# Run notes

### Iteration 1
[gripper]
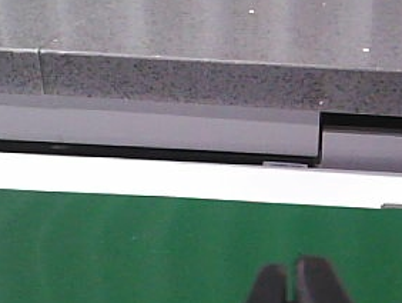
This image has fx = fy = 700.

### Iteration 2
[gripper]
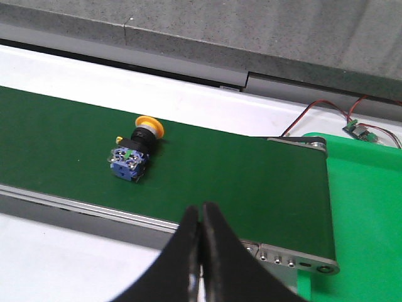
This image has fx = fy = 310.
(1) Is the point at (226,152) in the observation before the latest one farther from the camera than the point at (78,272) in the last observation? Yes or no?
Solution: Yes.

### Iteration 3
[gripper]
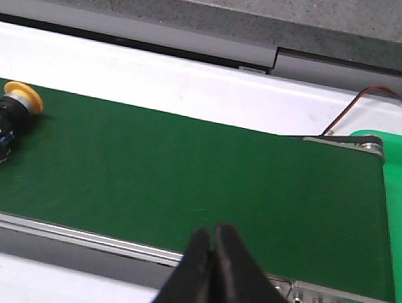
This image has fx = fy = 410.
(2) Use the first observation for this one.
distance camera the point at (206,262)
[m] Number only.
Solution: 0.338
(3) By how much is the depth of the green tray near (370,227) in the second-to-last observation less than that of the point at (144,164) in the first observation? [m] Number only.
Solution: 0.203
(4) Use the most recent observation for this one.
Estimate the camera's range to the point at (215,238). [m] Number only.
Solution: 0.107
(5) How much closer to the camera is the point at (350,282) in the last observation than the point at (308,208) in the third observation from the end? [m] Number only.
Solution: 0.079
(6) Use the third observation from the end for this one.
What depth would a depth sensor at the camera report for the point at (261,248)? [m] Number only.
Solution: 0.345
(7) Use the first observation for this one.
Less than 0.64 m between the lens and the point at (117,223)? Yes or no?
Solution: Yes.
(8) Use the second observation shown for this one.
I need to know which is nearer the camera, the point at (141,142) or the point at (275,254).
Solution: point at (275,254)
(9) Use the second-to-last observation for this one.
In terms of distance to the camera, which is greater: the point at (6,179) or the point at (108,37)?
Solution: point at (108,37)
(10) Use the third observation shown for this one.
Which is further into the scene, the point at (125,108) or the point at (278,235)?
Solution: point at (125,108)
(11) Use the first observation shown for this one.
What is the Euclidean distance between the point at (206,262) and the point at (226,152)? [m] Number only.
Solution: 0.258
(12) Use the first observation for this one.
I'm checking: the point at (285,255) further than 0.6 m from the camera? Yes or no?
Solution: No.
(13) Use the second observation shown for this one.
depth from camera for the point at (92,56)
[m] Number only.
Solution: 0.599
